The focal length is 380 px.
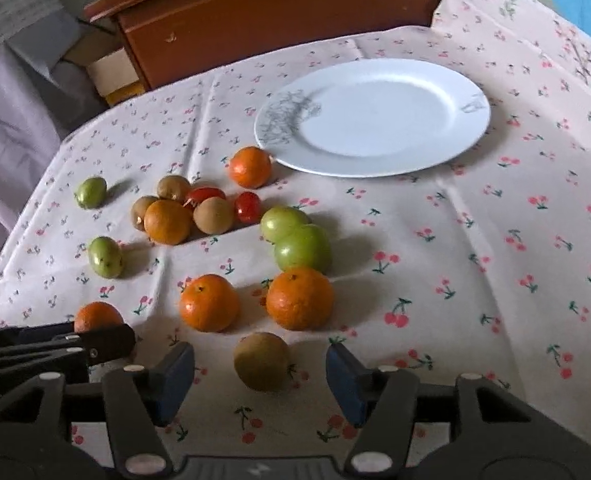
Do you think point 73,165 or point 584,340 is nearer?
point 584,340

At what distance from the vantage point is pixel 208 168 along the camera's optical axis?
0.323m

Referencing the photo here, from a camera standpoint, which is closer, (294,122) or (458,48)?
(294,122)

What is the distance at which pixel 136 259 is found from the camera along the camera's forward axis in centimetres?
26.5

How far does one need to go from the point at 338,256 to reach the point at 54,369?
16.0cm

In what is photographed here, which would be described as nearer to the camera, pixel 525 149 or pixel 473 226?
pixel 473 226

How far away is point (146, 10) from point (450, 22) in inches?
15.47

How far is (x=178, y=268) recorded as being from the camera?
0.247 metres

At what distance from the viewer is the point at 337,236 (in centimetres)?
23.2

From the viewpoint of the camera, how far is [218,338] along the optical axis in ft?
0.661

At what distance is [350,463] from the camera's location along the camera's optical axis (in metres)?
0.057

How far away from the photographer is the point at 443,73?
32.8 cm

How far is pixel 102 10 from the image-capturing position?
395 mm

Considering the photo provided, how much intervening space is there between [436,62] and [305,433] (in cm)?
39.2

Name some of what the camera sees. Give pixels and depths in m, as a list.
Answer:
- brown kiwi-like fruit [261, 360]: 0.155 m
- pale tablecloth [547, 249]: 0.189 m

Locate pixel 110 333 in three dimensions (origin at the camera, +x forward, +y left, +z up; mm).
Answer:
(181, 97, -49)

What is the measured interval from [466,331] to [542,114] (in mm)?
236

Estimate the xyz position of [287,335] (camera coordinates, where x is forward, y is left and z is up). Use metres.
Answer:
(0.193, 0.004, -0.049)
